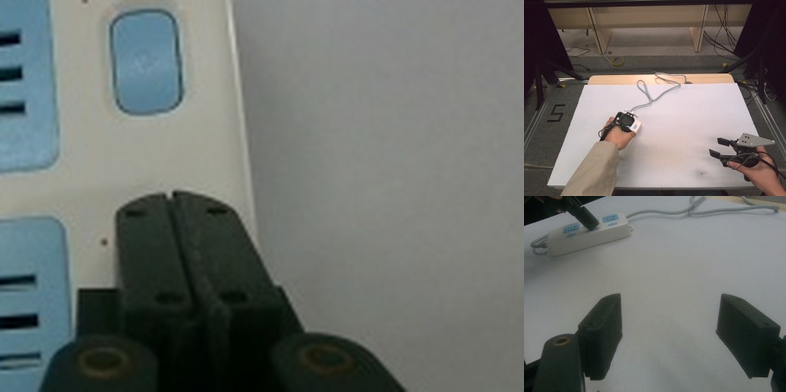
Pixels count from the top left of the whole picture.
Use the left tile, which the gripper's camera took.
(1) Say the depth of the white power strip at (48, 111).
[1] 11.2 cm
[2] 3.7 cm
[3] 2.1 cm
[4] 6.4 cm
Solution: [1] 11.2 cm
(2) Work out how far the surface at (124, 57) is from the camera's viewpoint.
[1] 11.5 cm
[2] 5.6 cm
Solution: [1] 11.5 cm
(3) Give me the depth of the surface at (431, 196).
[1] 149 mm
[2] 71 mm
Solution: [1] 149 mm
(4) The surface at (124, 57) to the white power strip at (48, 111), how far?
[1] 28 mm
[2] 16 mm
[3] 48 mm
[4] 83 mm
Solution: [2] 16 mm
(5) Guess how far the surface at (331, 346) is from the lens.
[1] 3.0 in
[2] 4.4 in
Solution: [1] 3.0 in
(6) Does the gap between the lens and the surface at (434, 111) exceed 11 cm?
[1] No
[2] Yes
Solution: [2] Yes
